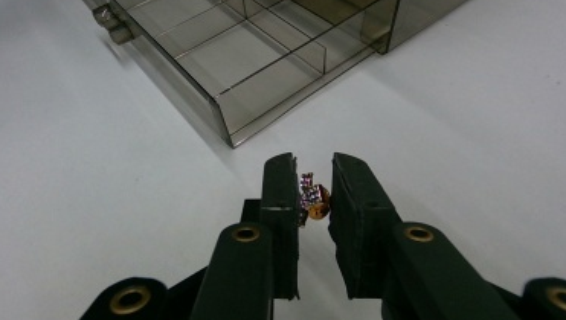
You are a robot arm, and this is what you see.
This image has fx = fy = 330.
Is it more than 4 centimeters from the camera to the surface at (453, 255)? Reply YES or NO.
YES
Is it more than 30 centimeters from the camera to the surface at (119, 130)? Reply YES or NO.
NO
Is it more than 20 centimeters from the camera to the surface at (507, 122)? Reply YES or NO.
NO
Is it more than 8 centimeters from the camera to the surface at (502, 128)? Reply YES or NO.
YES
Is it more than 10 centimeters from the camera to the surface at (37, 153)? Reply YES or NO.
YES
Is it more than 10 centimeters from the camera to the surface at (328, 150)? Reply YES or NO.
YES
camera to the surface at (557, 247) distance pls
approx. 12 centimeters
